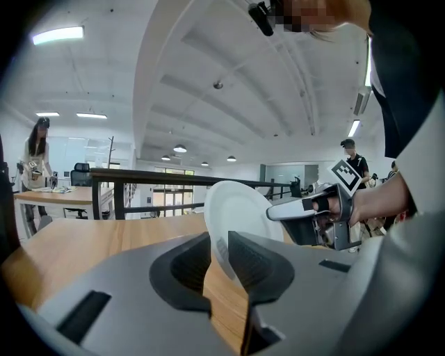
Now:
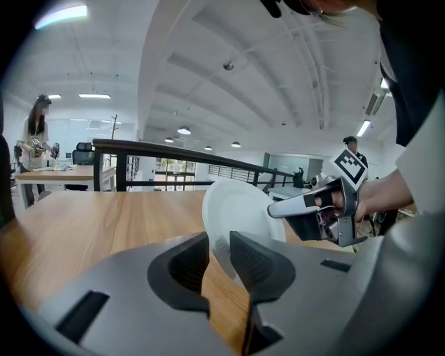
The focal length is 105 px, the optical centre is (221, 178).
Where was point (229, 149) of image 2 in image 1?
[225, 163]
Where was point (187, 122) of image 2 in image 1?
[182, 140]
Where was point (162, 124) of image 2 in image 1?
[158, 142]
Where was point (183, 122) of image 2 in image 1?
[179, 140]
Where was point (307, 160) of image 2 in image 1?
[303, 167]
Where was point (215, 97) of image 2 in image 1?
[208, 115]
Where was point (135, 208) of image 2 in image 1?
[135, 238]
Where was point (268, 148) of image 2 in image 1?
[263, 159]
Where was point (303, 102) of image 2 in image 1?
[292, 112]
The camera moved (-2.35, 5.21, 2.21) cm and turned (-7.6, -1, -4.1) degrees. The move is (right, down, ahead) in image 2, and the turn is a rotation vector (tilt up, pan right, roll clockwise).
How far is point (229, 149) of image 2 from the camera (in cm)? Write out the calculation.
Match in image 1: (225, 163)
Lens distortion: small
Corrected for the turn = (225, 163) rotated by (7.6, 1, 4.1) degrees = (229, 149)
Disparity in x = 229 − 229 = 0 px, too small to triangulate
Depth by eye ≈ 662.1 cm
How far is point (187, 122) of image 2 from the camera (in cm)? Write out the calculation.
Match in image 1: (182, 140)
Lens distortion: too large to triangulate
Depth by eye ≈ 532.8 cm
